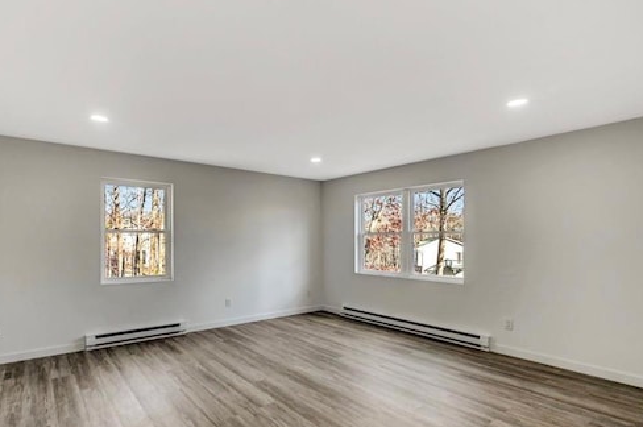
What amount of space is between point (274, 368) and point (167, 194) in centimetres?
283

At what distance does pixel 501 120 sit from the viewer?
354 centimetres

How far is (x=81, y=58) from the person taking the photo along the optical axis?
2089 millimetres

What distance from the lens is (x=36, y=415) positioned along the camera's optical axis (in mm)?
2393

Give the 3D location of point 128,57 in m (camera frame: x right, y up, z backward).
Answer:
(-1.20, 0.96, -2.11)

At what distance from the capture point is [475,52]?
7.38 ft

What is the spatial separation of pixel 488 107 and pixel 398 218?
264cm

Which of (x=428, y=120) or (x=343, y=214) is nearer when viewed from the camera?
(x=428, y=120)

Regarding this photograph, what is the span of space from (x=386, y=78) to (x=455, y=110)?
0.96 meters

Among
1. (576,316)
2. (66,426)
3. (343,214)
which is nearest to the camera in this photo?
(66,426)

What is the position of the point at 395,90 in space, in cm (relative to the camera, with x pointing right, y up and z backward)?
(54, 91, -275)

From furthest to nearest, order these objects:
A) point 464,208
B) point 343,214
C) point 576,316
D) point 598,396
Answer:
point 343,214
point 464,208
point 576,316
point 598,396

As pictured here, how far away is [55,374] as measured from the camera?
3129 millimetres

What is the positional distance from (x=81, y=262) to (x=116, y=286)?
1.67 feet

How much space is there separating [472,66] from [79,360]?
4575 millimetres

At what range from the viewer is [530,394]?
10.3 ft

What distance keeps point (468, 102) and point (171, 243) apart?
3916mm

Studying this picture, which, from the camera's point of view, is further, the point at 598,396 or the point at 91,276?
the point at 91,276

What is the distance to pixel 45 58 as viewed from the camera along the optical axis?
2073mm

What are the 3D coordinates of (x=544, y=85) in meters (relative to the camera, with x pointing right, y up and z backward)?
(1.59, 0.91, -2.76)

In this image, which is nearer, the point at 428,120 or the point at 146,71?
the point at 146,71

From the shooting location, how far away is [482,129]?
381 centimetres

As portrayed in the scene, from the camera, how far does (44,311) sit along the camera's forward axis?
3634 mm
